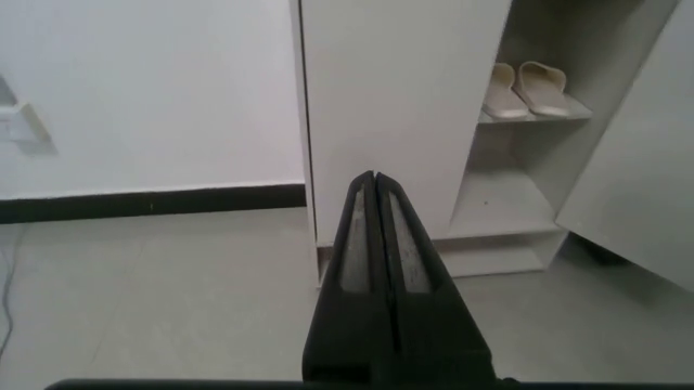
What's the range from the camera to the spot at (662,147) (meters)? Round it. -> 0.53
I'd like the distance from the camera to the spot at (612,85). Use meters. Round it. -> 0.57
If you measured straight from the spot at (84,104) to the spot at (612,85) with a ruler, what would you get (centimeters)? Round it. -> 97
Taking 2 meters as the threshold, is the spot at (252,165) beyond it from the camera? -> Nope
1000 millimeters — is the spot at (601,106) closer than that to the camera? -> Yep
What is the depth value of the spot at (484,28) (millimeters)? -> 431
